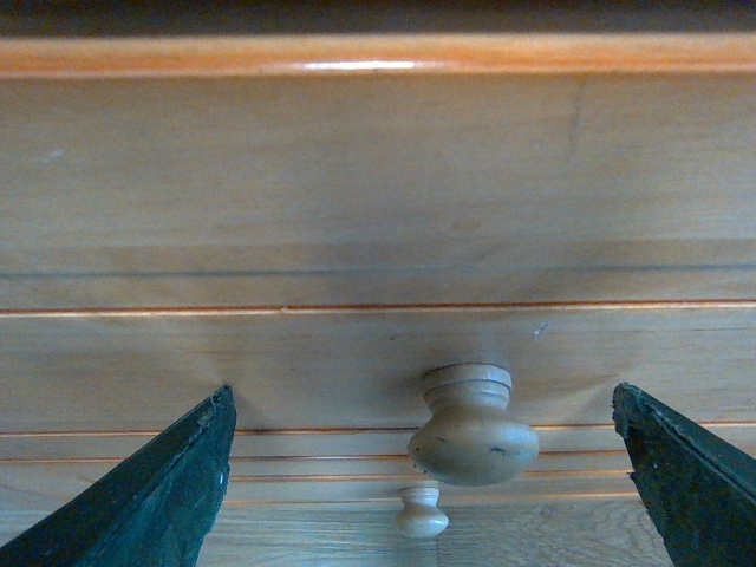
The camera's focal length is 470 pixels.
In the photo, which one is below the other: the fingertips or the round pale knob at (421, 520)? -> the round pale knob at (421, 520)
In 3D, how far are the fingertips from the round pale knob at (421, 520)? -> roughly 14.1 centimeters
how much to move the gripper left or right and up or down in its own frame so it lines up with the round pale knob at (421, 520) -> 1.1 centimeters right, 12.8 centimeters down
